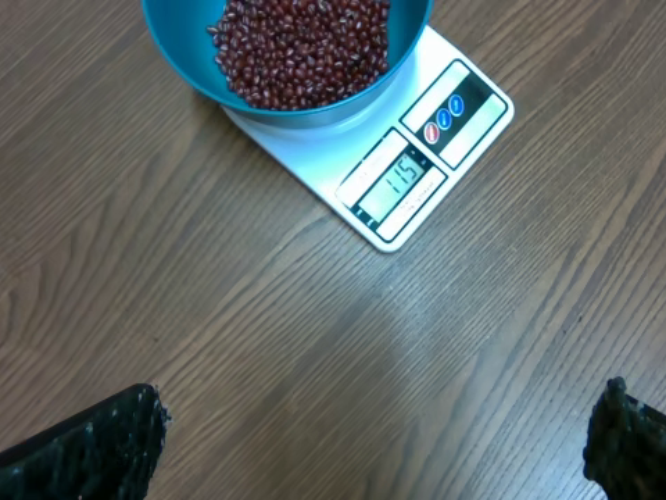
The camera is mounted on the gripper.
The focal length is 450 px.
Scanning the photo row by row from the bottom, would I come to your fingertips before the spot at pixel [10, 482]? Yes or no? no
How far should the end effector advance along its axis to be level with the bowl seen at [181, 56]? 21.5 cm
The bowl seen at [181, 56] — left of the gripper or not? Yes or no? yes
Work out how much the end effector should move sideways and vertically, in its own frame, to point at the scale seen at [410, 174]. right: 1.9 cm and down: 2.2 cm
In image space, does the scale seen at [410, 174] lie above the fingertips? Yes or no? yes
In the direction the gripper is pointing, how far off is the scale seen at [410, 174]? 25.0 cm
